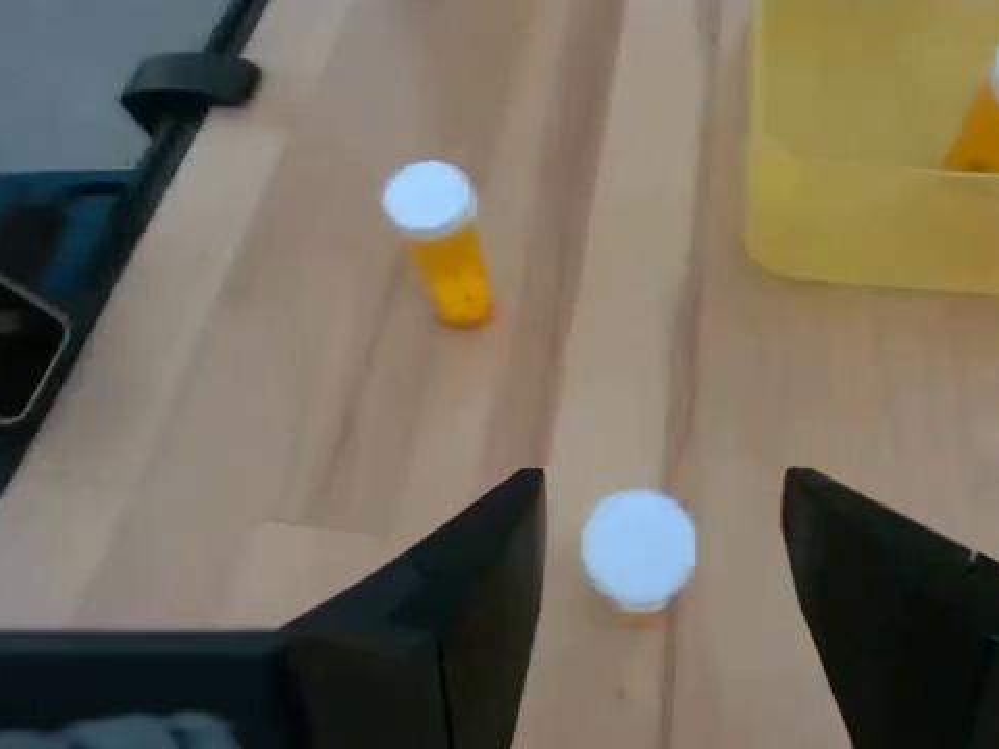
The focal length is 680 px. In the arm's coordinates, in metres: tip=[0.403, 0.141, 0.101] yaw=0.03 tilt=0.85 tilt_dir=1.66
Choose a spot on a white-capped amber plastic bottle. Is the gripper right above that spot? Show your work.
White-capped amber plastic bottle: at (642, 554)
Where the gripper would land: (659, 560)
Offset right in the picture ≈ -0.004 m
Offset up in the picture ≈ 0.001 m
Picture right, in the arm's axes = (cos(yaw), sin(yaw)) = (cos(0.03), sin(0.03)) = (1.000, 0.030)
Picture up, in the arm's axes = (-sin(yaw), cos(yaw)) = (-0.030, 1.000)
Move = offset right · picture right + offset up · picture up = -0.004 · (1.000, 0.030) + 0.001 · (-0.030, 1.000) = (-0.004, 0.001) m
Goal = tip + move = (0.403, 0.141) + (-0.004, 0.001) = (0.399, 0.142) m
Distance to move = √((-0.004)² + 0.001²) = 0.004 m
Lined up (within 0.02 m)? 0.004 < 0.02, so yes
